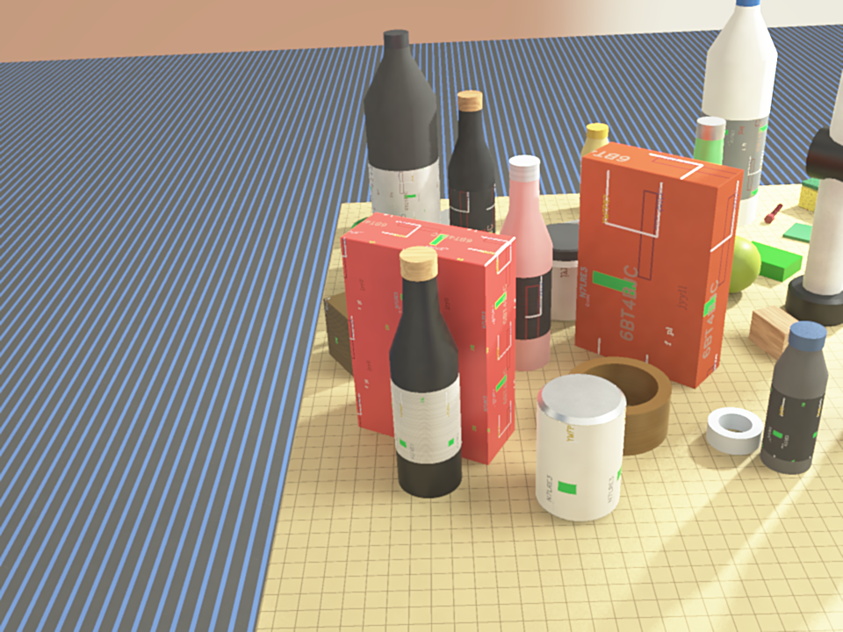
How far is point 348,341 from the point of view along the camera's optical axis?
3.362ft

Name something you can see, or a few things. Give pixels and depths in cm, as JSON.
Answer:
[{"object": "bottle", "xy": [425, 384], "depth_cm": 80.1}]

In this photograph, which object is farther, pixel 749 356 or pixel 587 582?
pixel 749 356

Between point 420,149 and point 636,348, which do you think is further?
point 420,149

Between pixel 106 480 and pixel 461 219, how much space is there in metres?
1.282

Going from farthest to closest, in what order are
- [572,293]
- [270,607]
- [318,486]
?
[572,293] → [318,486] → [270,607]

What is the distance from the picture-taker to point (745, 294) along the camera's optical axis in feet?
3.824

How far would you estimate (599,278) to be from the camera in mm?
1017

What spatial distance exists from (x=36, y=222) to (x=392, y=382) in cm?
299.1

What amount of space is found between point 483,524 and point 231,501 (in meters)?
1.318

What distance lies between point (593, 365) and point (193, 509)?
1.310m

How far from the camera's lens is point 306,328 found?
2681mm

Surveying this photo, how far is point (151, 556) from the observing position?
190.9 cm

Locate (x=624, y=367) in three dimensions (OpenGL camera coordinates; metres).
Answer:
(0.204, -0.052, -0.955)

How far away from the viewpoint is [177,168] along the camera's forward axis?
12.736ft

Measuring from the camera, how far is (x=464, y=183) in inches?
46.71

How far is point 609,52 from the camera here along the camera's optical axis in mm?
5165

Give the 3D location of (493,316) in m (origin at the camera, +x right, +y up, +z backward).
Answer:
(0.063, 0.000, -0.832)
